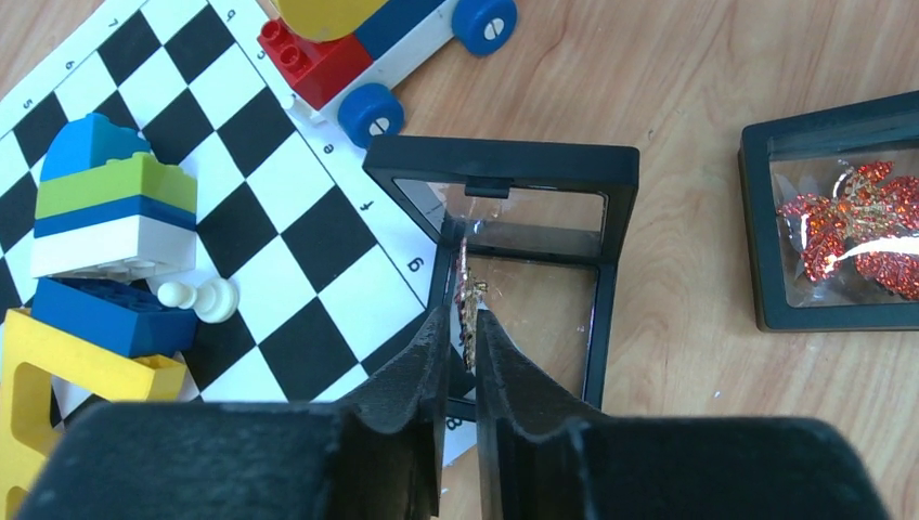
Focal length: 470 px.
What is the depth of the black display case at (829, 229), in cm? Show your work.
Real size ≈ 7.1 cm
Edges: (829, 109), (829, 329)
Size in the image = 329 − 109 = 220 px
Depth = focal length × real size ÷ size in the image = 470 × 7.1 ÷ 220 = 15.2 cm
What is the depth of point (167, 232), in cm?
21.8
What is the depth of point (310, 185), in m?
0.22
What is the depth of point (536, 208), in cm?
12.9
